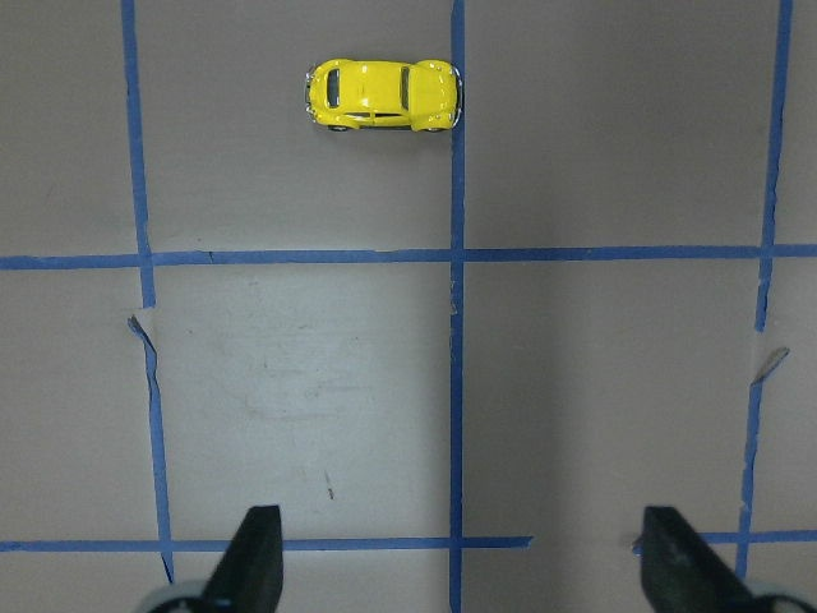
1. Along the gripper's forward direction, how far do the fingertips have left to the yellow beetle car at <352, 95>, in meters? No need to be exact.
0.27
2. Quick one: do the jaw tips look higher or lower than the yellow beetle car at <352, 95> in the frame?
lower
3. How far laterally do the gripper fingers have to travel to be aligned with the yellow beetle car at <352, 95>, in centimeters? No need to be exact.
6 left
